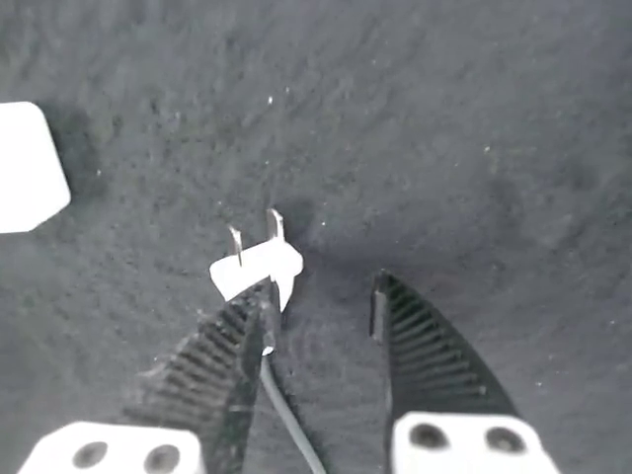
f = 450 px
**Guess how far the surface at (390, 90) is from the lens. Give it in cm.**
Looks like 11.5 cm.

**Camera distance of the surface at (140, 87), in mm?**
The surface at (140, 87) sits about 116 mm away.

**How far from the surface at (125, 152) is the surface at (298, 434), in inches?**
Somewhere around 4.5 in.

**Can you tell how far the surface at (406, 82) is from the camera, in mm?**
Roughly 114 mm from the viewpoint.

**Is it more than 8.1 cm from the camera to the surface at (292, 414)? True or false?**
true

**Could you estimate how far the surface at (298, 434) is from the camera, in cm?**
16.6 cm from the camera.

